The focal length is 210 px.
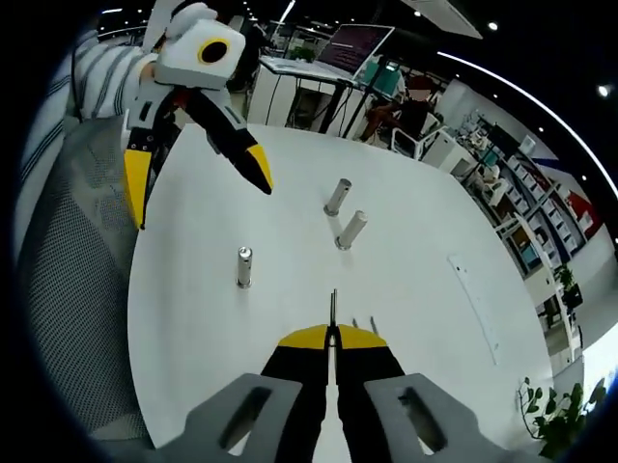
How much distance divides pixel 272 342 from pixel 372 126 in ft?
7.38

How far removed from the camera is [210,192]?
0.920ft

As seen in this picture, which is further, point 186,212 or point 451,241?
point 451,241

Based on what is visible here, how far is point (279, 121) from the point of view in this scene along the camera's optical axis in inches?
66.25

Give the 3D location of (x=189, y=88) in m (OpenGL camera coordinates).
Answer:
(-0.120, 0.134, -0.119)

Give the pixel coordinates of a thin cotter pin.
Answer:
[332, 308]

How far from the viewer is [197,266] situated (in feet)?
0.68

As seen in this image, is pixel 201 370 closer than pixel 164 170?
Yes

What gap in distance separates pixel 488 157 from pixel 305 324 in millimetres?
4075

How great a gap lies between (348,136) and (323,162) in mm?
1834

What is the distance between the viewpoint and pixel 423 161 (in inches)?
117.12

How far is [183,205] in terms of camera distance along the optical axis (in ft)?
0.81

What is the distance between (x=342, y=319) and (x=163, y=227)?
26.4cm

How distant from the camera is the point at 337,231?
32.4 cm

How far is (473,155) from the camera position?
9.395 ft

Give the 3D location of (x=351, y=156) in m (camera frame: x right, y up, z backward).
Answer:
(0.082, 0.213, -0.518)

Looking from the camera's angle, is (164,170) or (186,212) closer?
(186,212)

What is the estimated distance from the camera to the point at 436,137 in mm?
2708
